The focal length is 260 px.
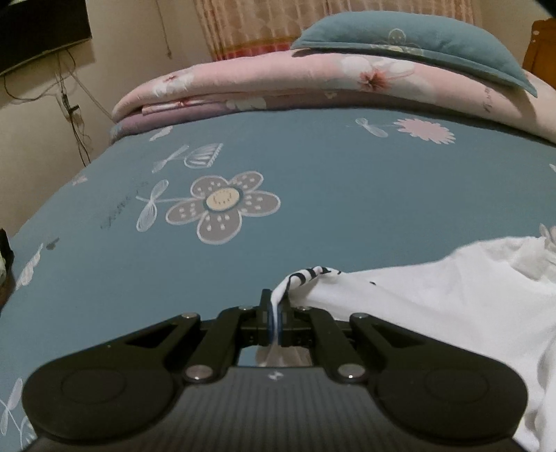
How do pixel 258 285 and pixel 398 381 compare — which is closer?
pixel 398 381

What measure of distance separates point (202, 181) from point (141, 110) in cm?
67.0

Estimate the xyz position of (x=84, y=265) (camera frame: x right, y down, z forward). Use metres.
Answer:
(-0.299, 0.048, 0.324)

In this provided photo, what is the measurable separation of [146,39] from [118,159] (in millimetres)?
1574

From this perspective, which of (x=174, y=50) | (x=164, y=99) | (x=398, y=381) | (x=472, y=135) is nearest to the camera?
(x=398, y=381)

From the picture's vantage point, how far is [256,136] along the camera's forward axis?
1.810ft

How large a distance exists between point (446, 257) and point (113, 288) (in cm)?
40.1

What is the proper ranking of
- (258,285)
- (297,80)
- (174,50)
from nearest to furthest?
(258,285) < (297,80) < (174,50)

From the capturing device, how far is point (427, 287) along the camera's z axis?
0.641 feet

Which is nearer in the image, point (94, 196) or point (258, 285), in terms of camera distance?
point (258, 285)

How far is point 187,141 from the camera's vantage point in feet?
2.00

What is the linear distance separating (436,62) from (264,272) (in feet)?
2.22

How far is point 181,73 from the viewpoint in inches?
29.12

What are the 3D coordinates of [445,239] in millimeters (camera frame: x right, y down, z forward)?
(198, 5, 257)

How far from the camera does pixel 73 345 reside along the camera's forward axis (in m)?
0.22

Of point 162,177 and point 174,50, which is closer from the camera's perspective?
point 162,177

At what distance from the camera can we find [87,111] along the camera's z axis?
3.647 feet

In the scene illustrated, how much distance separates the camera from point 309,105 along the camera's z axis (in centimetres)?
66.1

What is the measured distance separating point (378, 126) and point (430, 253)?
376mm

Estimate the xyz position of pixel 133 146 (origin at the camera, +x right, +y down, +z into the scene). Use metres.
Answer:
(-0.466, -0.290, 0.722)

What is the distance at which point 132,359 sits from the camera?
6.1 cm

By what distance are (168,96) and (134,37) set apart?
1.32m

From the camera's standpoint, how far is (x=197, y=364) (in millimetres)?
62
